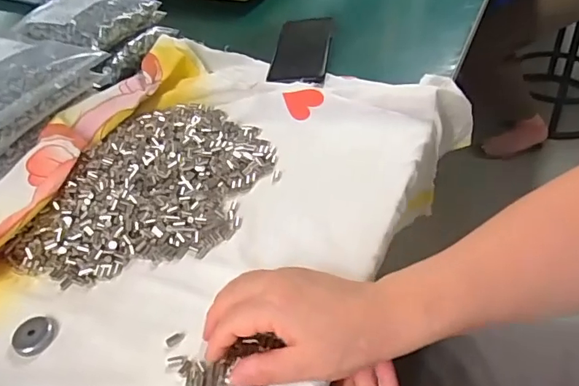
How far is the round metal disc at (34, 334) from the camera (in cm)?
38.1
